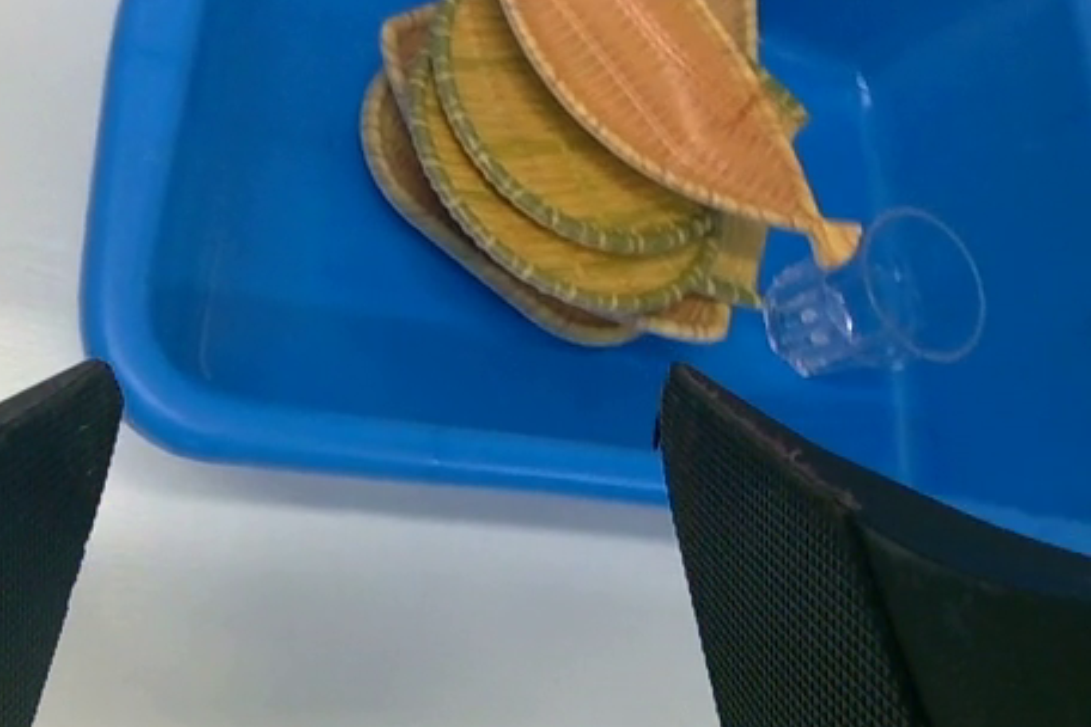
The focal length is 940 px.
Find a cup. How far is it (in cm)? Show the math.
Location: (888, 290)
Edge pixels: (864, 231), (882, 368)
Apparent span = √((882 - 864)² + (368 - 231)²) = 138 px
Physical span ≈ 8.4 cm
Depth = focal length × physical span / apparent span = 940 × 8.4 / 138 = 57.2 cm
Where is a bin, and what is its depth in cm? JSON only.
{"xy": [206, 410], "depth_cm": 28.8}
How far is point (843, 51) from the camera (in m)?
0.637
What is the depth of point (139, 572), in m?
0.398
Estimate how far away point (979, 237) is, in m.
0.557
